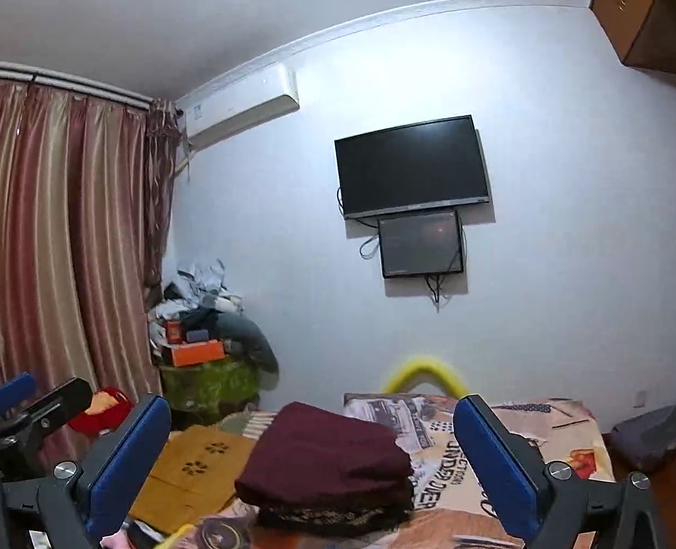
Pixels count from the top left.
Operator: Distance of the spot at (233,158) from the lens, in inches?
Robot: 81.5 inches.
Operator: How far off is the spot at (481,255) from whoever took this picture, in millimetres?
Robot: 1529 millimetres.
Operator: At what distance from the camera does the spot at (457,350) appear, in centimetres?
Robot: 158.7 centimetres.
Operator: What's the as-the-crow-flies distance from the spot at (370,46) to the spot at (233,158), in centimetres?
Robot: 114.5 centimetres.
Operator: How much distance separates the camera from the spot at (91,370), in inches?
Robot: 56.0 inches.
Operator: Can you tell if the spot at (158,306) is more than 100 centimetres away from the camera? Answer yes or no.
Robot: Yes.
